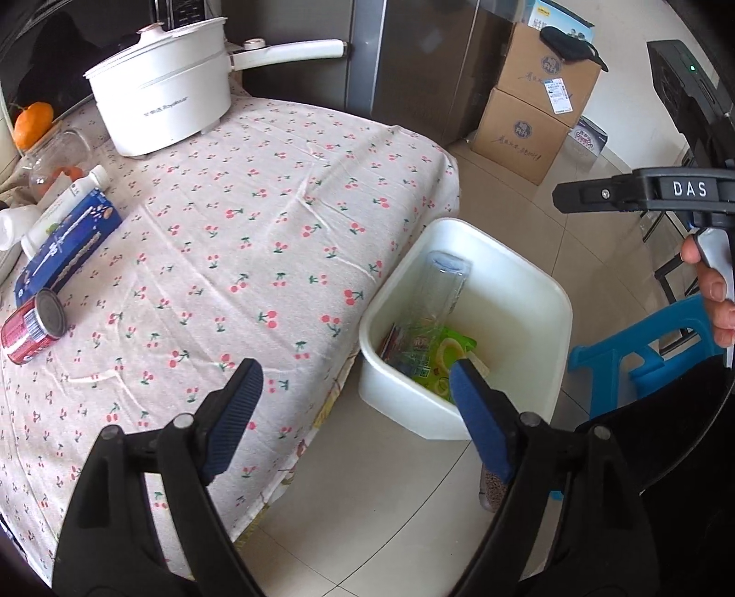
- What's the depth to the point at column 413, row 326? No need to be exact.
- 42 centimeters
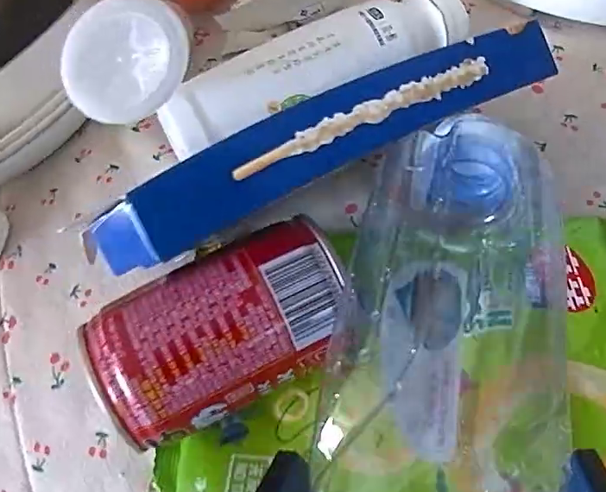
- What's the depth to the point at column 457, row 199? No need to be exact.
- 14 centimeters
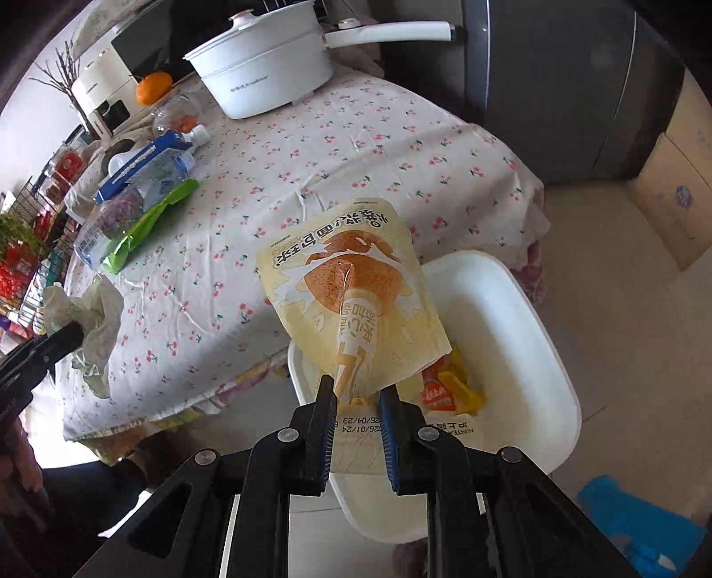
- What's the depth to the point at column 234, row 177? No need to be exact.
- 30 centimeters
